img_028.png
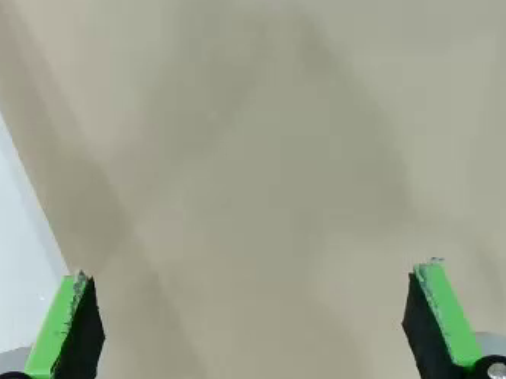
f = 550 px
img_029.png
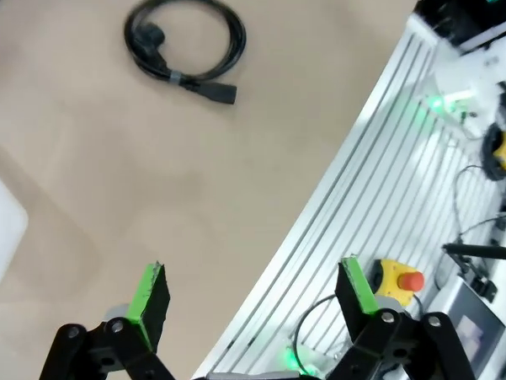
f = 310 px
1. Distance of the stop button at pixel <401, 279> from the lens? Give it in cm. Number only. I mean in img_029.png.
49.4
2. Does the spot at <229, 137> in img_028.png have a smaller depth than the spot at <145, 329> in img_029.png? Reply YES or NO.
NO
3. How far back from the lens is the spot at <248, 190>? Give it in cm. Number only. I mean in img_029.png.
36.8
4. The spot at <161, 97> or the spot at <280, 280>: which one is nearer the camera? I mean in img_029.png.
spot at <161, 97>
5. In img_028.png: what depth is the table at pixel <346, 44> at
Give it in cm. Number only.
24.1
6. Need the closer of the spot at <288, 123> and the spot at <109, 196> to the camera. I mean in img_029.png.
spot at <109, 196>
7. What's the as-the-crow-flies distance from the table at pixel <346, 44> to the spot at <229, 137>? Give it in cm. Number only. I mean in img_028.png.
6.8
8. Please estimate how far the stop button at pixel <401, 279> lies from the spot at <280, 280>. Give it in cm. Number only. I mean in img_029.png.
22.2
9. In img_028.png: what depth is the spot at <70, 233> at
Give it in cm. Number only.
25.4
